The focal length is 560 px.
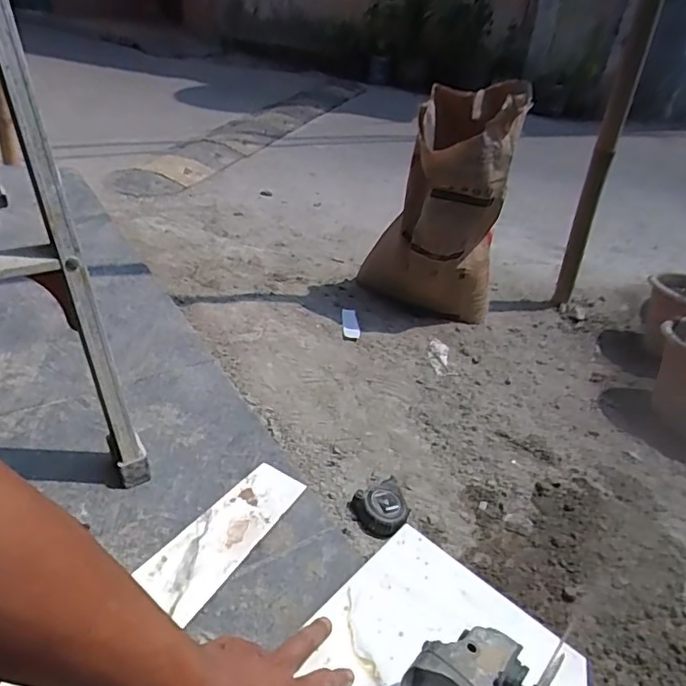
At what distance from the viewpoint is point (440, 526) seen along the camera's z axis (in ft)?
2.672

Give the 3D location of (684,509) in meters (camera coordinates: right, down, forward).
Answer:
(0.578, 0.282, 0.943)

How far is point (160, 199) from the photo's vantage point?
2.179 metres

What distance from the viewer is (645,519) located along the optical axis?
89.2cm

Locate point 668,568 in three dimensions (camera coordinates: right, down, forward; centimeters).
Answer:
(46.5, 32.3, 79.8)

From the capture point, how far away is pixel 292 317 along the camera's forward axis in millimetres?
1267

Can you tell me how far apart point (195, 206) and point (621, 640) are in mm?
1869

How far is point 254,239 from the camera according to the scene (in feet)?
6.038

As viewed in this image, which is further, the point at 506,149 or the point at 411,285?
the point at 411,285

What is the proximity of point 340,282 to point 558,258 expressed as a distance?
0.758m

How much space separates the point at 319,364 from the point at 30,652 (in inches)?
32.49

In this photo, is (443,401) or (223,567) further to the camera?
(443,401)

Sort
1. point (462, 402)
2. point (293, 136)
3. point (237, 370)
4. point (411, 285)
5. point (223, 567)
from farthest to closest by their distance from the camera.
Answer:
point (293, 136), point (411, 285), point (462, 402), point (237, 370), point (223, 567)

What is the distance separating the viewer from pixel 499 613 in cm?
55.4

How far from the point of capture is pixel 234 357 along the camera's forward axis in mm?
1064

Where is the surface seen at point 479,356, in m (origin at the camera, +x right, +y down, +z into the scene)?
(0.322, 0.031, 1.314)

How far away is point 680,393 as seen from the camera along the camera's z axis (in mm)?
1079

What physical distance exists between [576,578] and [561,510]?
128 millimetres

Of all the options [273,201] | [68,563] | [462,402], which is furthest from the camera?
[273,201]

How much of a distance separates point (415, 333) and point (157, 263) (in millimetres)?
703

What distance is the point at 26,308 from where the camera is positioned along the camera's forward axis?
3.479 feet

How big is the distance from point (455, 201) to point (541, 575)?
74.7 centimetres

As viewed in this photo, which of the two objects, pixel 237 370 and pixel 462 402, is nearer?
pixel 237 370
